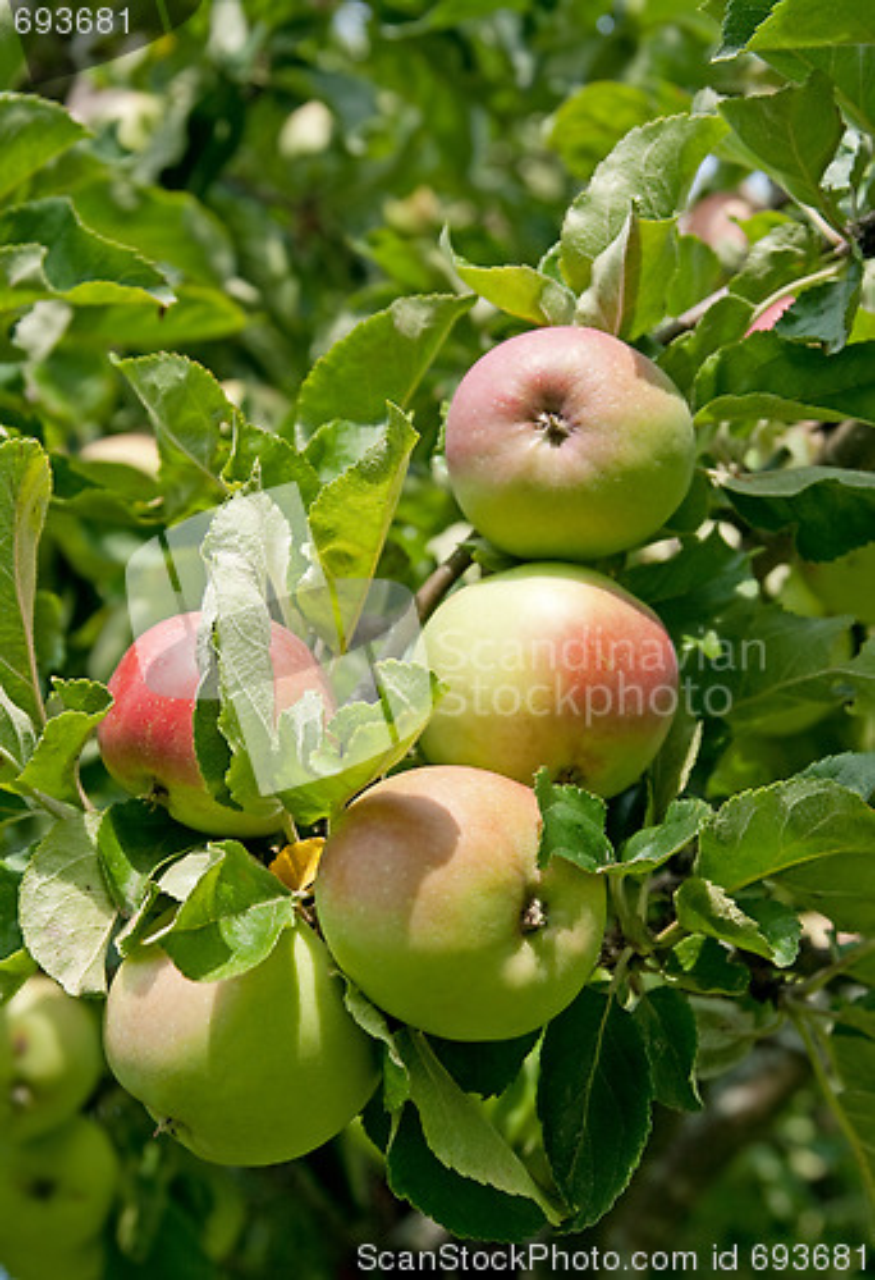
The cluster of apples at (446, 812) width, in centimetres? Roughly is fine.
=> Around 13 centimetres
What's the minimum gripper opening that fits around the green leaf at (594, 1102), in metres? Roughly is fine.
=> Around 0.03 metres
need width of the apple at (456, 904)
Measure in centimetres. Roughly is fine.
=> Around 7 centimetres
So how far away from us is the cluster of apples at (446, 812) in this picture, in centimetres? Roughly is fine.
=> Around 56 centimetres
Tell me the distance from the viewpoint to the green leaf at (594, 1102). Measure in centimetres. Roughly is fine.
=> Around 61 centimetres
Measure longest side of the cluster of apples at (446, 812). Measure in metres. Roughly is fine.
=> Around 0.23 metres
